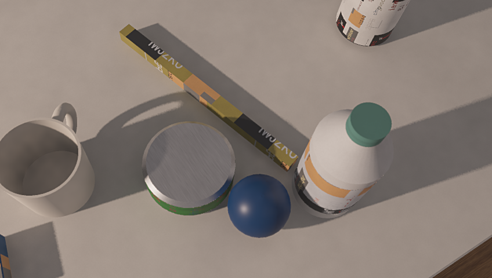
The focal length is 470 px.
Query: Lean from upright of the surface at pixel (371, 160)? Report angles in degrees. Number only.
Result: 34
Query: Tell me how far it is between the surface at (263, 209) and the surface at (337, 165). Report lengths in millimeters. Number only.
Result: 77
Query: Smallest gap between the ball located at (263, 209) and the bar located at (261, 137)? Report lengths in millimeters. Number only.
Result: 27
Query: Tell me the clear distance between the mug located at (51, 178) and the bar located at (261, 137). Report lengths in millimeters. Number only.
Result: 100
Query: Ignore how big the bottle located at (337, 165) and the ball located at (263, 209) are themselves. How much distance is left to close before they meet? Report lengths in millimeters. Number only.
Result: 13
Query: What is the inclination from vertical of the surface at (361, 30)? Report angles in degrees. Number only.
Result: 0
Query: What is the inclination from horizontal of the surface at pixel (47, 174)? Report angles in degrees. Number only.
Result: 0
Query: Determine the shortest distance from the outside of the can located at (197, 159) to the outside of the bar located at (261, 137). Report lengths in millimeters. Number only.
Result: 23
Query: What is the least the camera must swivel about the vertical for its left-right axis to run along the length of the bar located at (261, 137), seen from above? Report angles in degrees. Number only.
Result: 40
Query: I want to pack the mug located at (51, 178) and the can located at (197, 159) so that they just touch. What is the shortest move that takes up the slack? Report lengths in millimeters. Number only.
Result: 46
